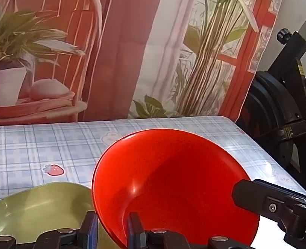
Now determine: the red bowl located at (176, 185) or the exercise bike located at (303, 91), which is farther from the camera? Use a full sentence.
Looking at the red bowl located at (176, 185) and the exercise bike located at (303, 91), the one further back is the exercise bike.
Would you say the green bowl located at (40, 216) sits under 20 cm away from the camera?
No.
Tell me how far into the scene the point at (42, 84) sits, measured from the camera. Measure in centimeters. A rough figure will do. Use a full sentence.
Relative to the camera, the point at (42, 84) sits at a depth of 56 cm.
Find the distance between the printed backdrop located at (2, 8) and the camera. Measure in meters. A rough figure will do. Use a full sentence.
Along the camera's viewing axis, the printed backdrop located at (2, 8) is 0.43 m out.
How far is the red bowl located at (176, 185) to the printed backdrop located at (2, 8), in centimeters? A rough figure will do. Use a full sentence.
The red bowl located at (176, 185) and the printed backdrop located at (2, 8) sit about 44 cm from each other.
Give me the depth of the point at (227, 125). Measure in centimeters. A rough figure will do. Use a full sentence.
The distance from the camera to the point at (227, 125) is 67 cm.
